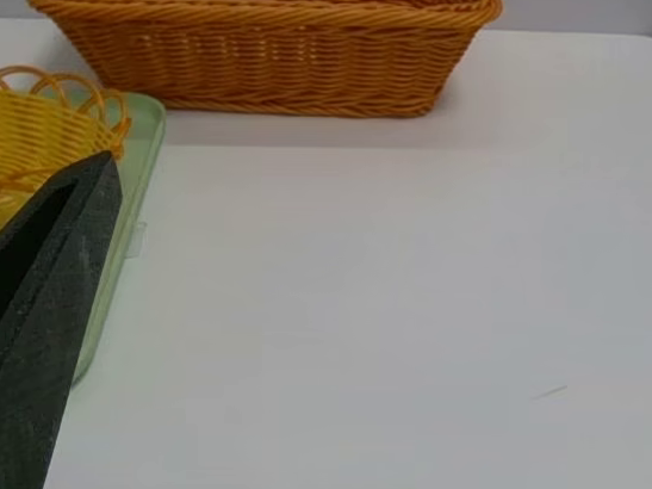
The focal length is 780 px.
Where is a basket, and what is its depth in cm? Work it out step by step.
Position in the image: (283, 17)
Opposite edges: (38, 8), (484, 24)
Size in pixels = sqrt((484 - 38)^2 + (24 - 8)^2) = 446 px
Physical size: about 26.2 cm
Distance = focal length * physical size / size in pixels = 780 * 26.2 / 446 = 45.8 cm
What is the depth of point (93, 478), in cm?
28.8
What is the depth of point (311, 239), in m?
0.41
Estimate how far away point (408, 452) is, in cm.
30.2
